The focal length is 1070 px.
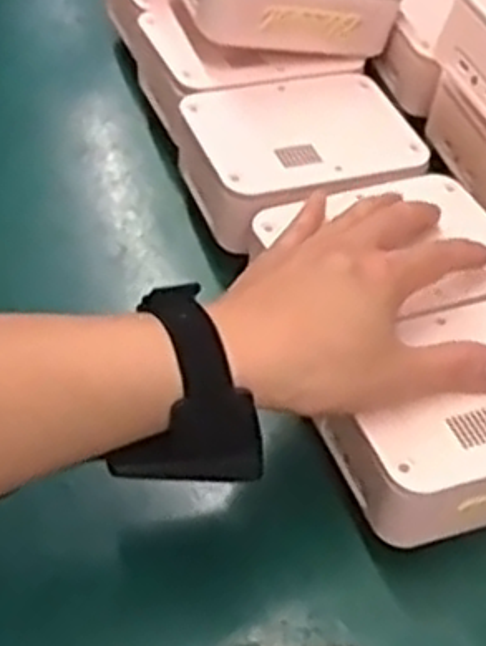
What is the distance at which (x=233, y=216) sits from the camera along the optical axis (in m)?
0.593

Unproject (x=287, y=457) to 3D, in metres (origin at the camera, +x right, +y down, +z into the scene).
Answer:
(0.022, 0.068, 0.532)

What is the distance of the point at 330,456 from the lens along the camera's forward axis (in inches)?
19.97

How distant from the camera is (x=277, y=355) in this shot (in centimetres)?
44.3

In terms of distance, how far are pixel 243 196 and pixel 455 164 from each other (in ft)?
0.459

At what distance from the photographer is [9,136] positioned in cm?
72.4

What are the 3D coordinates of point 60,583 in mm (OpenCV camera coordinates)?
(-85, 122, 493)

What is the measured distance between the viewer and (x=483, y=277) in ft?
1.788

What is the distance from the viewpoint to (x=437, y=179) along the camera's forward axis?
0.598m

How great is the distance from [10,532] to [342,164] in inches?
10.67

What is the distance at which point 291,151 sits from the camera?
0.610m

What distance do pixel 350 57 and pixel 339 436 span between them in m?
0.281

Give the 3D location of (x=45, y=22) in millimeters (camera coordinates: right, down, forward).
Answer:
(-149, -227, 819)

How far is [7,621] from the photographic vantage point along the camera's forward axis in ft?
1.562

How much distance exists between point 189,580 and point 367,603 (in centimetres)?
8.4

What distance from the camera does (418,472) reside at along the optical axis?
1.495ft

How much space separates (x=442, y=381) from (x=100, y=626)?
7.47 inches
